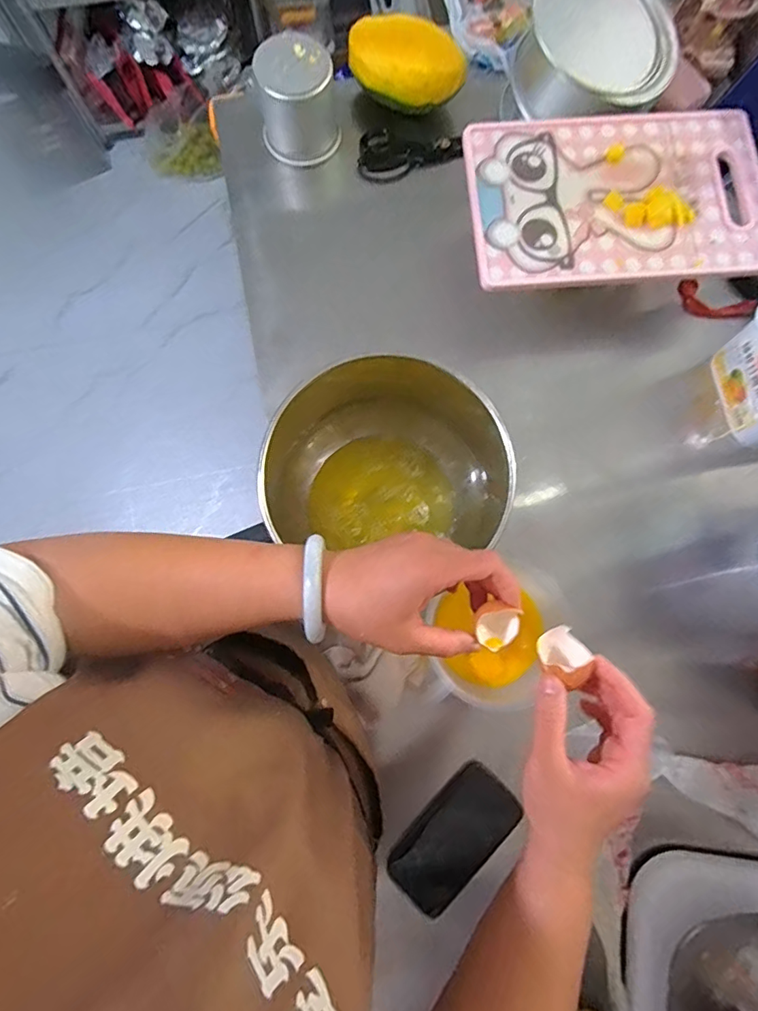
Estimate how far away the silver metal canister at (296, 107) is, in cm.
70.4
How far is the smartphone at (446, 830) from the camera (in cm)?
57.4
